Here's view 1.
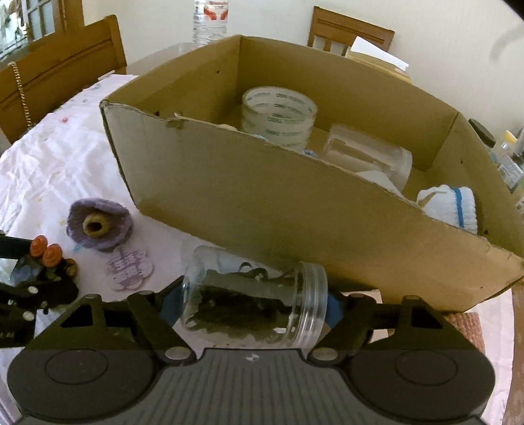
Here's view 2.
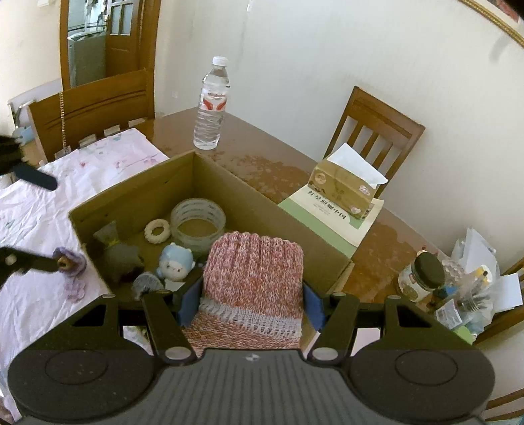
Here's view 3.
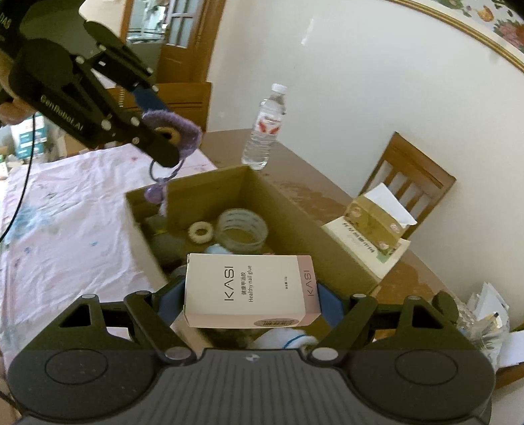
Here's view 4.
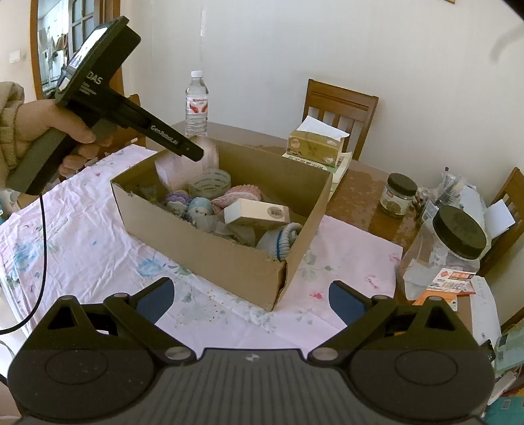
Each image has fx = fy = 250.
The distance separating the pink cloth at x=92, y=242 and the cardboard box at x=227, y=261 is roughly 26.9 cm.
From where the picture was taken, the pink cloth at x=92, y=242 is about 36.3 cm away.
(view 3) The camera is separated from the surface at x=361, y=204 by 49.8 cm.
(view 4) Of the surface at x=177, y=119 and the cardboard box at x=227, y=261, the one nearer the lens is the cardboard box at x=227, y=261.
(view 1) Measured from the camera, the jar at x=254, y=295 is 10.9 cm away.
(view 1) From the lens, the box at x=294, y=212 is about 12.1 cm away.
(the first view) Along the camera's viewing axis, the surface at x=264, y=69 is 27.0 cm out.
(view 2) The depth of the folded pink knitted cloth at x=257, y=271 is 12.6 cm.
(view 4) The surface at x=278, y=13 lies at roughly 105.3 cm from the camera.
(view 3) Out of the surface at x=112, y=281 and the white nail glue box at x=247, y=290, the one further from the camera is the surface at x=112, y=281.
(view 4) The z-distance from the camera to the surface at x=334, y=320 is 30.1 cm.
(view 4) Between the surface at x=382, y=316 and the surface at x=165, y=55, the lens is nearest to the surface at x=382, y=316.
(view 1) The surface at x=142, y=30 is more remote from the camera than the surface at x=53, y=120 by 86.4 cm.
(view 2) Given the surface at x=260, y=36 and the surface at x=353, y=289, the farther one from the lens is the surface at x=260, y=36.
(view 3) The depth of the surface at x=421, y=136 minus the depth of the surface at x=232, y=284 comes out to 86.6 cm.
